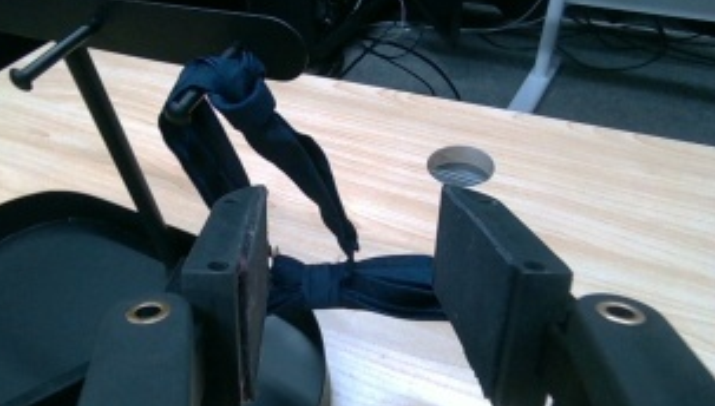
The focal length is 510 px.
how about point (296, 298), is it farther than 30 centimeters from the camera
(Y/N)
N

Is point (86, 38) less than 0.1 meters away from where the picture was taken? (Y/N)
N

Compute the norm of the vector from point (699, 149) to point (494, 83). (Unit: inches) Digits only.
51.3

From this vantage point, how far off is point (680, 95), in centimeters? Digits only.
154.7

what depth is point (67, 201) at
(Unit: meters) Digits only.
0.361

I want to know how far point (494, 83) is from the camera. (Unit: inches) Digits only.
64.8

